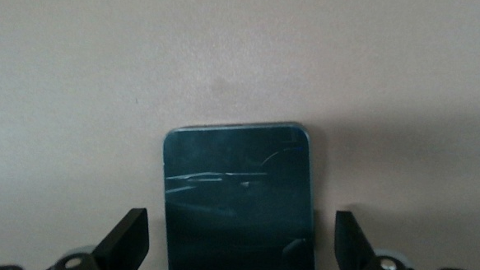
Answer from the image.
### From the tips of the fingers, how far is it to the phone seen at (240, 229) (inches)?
0.4

